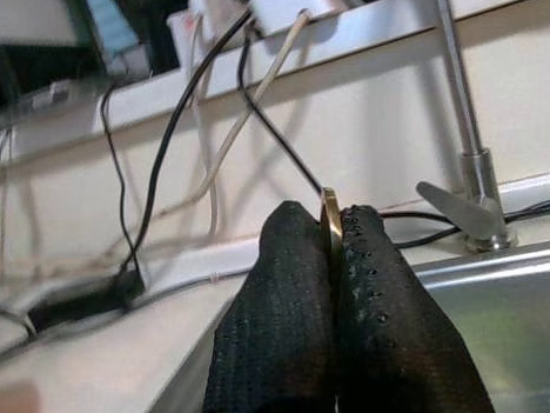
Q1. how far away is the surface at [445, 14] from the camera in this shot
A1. 0.366 metres

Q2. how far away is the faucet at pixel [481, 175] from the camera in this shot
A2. 0.402 metres

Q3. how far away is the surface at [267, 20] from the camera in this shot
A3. 0.425 metres

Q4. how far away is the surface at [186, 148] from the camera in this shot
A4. 0.546 metres

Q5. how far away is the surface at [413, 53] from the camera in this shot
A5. 0.446 metres

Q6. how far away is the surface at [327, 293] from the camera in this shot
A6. 0.069 metres

